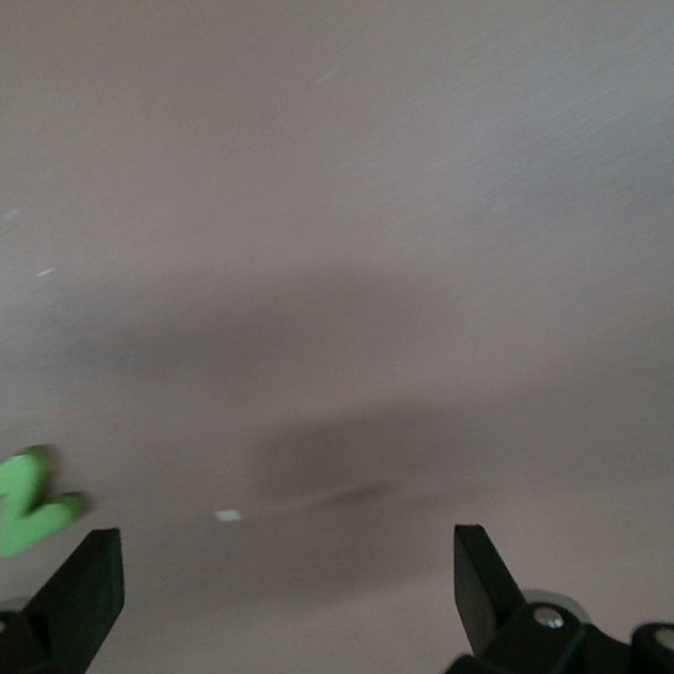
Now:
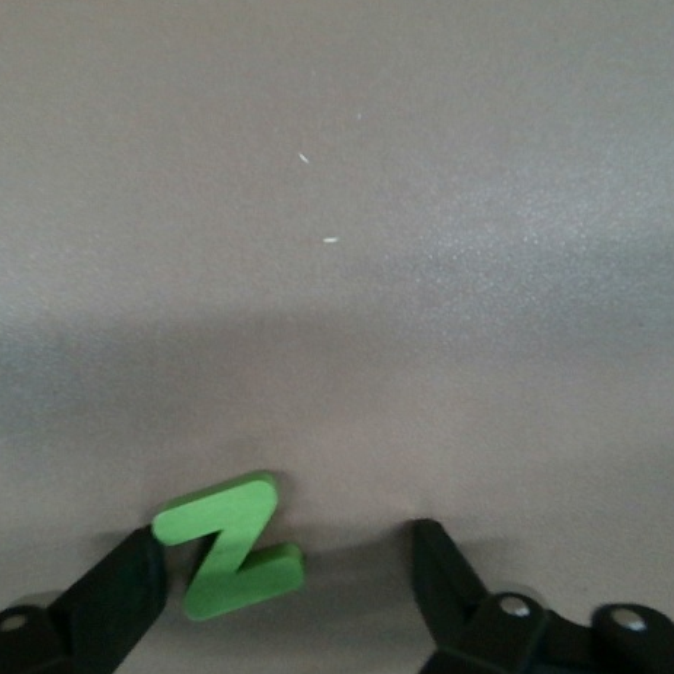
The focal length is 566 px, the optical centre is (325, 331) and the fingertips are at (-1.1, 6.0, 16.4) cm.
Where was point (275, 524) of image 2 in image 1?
[51, 482]
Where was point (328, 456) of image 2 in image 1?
[77, 430]
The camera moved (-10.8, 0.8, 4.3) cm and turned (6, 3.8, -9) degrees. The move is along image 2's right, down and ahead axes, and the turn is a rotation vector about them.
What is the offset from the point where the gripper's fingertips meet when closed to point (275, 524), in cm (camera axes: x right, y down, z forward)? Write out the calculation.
Same point in image 1: (51, 482)
Lens distortion: small
Corrected for the turn = (51, 482) rotated by (-6, -3.8, 9) degrees = (-33, 503)
Shift in x = -33 - 275 = -308 px
Pixels from centre = -33 - 325 = -358 px
Depth = (focal length × move right - pixels from centre × move ahead) / shift = (566 × (-10.8) - (-358) × 4.3) / (-308) = (-6112.8 - (-1539.4)) / (-308) = -4573.4 / (-308) = 14.8 cm
Right of the camera = (x - centre x) × depth / focal length = (275 - 325) × 14.8 / 566 = -1.3 cm
Down from the camera = (y - centre y) × depth / focal length = (524 - 331) × 14.8 / 566 = 5.0 cm
Offset = (right, down, depth) - fingertips = (-1.3, 5.0, 14.8) - (-1.1, 6.0, 16.4) = (-0.2, -1.0, -1.6) cm
Between the fingers? maybe
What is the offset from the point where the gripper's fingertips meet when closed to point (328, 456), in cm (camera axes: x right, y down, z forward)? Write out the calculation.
Same point in image 1: (77, 430)
Lens distortion: small
Corrected for the turn = (77, 430) rotated by (-6, -3.8, 9) degrees = (7, 451)
Shift in x = 7 - 328 = -321 px
Pixels from centre = 7 - 325 = -318 px
Depth = (focal length × move right - pixels from centre × move ahead) / shift = (566 × (-10.8) - (-318) × 4.3) / (-321) = (-6112.8 - (-1367.4)) / (-321) = -4745.4 / (-321) = 14.8 cm
Right of the camera = (x - centre x) × depth / focal length = (328 - 325) × 14.8 / 566 = 0.1 cm
Down from the camera = (y - centre y) × depth / focal length = (456 - 331) × 14.8 / 566 = 3.3 cm
Offset = (right, down, depth) - fingertips = (0.1, 3.3, 14.8) - (-1.1, 6.0, 16.4) = (1.2, -2.7, -1.6) cm
Between the fingers? no
